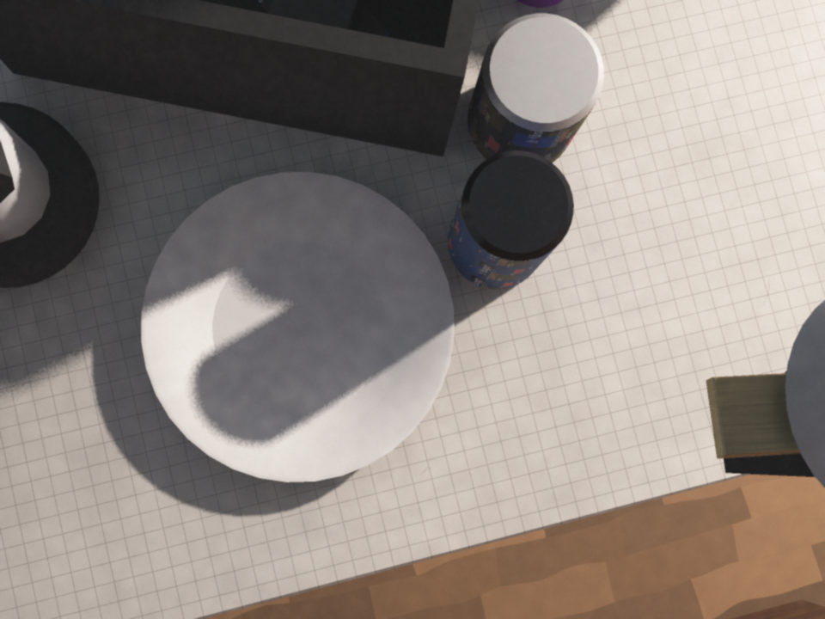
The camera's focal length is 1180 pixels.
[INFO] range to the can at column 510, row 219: 68.3 cm.
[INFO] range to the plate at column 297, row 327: 78.8 cm.
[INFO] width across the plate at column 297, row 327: 20.4 cm.
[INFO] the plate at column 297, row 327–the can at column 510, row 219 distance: 18.1 cm.
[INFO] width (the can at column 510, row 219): 6.4 cm.
